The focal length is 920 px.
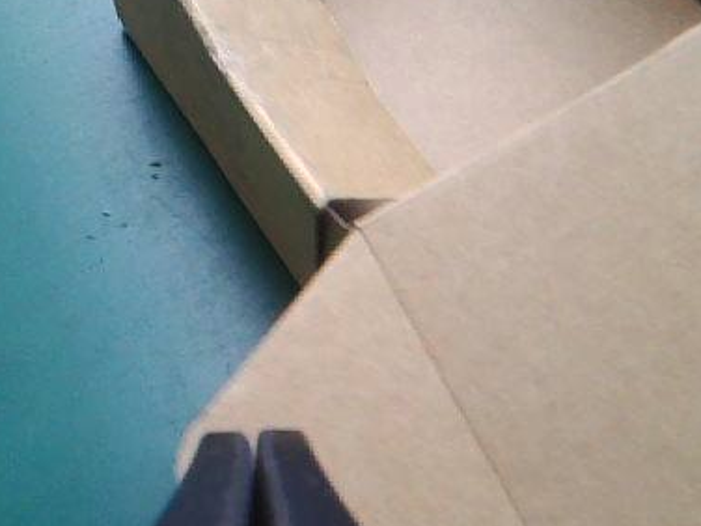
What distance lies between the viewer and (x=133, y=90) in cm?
43.2

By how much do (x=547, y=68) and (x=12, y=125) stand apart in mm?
256

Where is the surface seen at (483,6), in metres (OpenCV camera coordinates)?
(0.065, -0.126, 0.464)

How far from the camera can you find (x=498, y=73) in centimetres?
45.1

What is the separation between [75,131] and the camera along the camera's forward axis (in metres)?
0.422

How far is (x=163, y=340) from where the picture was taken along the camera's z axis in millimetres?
390

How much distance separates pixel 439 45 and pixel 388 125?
0.061 metres

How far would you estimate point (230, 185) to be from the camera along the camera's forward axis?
1.378 ft

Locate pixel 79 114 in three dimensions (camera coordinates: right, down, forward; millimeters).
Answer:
(-128, -70, 425)

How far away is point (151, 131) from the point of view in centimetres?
42.6

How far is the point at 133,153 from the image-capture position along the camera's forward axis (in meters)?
0.421

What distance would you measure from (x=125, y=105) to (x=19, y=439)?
6.39 inches

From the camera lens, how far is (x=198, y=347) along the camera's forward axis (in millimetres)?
390

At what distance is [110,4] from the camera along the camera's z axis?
0.447 metres

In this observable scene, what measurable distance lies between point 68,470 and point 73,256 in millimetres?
94

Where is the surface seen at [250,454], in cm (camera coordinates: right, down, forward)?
(-1.2, 2.3, 10.9)

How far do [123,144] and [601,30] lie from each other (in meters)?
0.237

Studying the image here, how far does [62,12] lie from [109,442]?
0.215 metres
